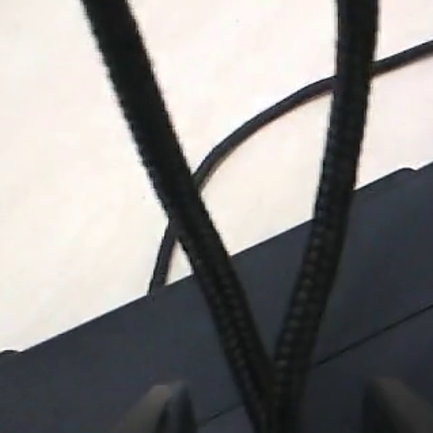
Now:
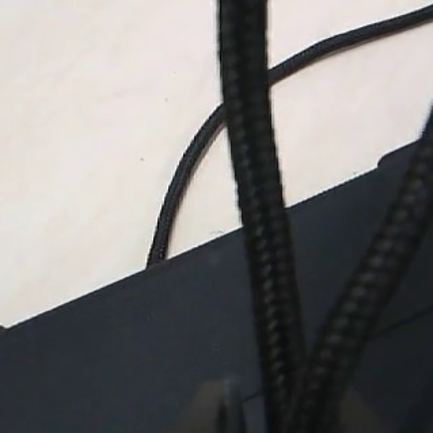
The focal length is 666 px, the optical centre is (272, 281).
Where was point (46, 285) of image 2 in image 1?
[57, 313]
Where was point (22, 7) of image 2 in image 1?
[35, 60]
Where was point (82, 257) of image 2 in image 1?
[89, 287]
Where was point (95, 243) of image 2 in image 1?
[102, 274]
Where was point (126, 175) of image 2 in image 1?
[130, 211]
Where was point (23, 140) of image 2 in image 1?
[36, 181]
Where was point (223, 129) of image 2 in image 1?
[218, 166]
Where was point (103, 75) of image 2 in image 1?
[109, 120]
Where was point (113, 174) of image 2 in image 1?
[118, 210]
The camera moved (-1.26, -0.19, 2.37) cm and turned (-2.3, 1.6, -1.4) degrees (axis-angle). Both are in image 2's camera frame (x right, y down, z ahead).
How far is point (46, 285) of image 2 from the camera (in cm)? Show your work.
In image 1: (57, 313)
Lens distortion: small
Corrected for the turn = (57, 313) rotated by (2.3, -1.6, 1.4) degrees = (36, 281)
Parallax in x = 36 − 46 = -10 px
Pixels from centre = 36 − 272 = -236 px
Depth = (focal length × move right − pixels from centre × move ahead) / parallax = (666 × (-1.26) − (-236) × 2.37) / (-10) = (-839.16 − (-559.32)) / (-10) = -279.84 / (-10) = 28.0 cm
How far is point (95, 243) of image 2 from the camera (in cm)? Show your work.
In image 1: (102, 274)
Lens distortion: small
Corrected for the turn = (102, 274) rotated by (2.3, -1.6, 1.4) degrees = (82, 243)
Parallax in x = 82 − 95 = -13 px
Pixels from centre = 82 − 272 = -190 px
Depth = (focal length × move right − pixels from centre × move ahead) / parallax = (666 × (-1.26) − (-190) × 2.37) / (-13) = (-839.16 − (-450.3)) / (-13) = -388.86 / (-13) = 29.9 cm
